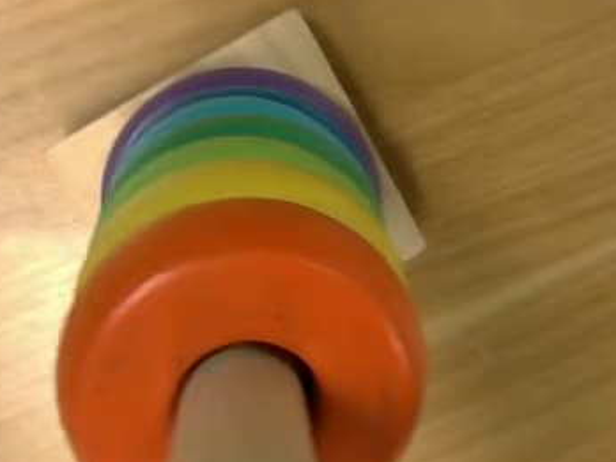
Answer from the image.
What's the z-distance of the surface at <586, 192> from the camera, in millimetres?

Its depth is about 243 mm.

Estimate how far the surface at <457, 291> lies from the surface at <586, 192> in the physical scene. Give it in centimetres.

The distance is about 5.9 cm.

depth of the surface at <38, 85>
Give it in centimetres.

Roughly 22.4 cm from the viewpoint.

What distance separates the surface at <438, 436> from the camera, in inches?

Depth: 10.3 in.

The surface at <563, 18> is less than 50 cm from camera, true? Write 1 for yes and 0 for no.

1

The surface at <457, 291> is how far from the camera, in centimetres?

Around 24.8 cm.

